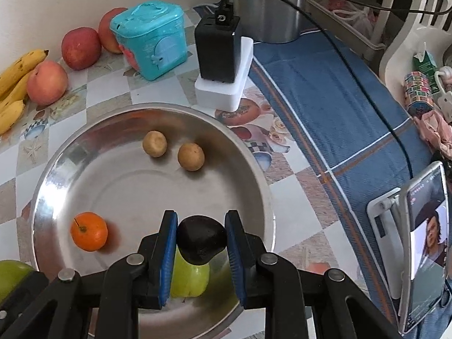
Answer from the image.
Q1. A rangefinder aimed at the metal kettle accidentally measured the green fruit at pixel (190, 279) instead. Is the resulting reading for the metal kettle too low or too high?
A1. too low

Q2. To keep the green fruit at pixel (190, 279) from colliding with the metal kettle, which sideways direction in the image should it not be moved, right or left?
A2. right

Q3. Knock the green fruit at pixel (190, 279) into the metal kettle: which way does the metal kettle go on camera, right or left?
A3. right

